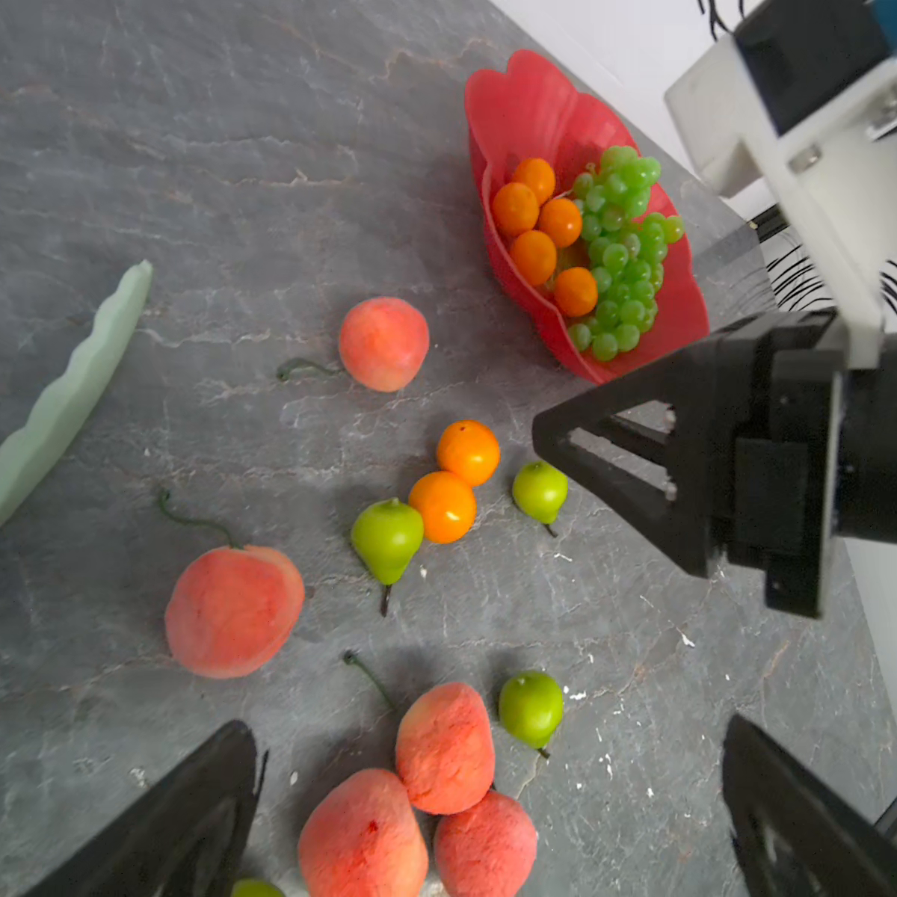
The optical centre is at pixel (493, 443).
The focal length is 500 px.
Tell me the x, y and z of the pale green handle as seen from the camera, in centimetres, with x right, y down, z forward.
(-13.0, -0.2, 14.3)
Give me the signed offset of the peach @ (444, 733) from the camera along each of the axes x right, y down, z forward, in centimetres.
(-1.8, 9.9, 19.2)
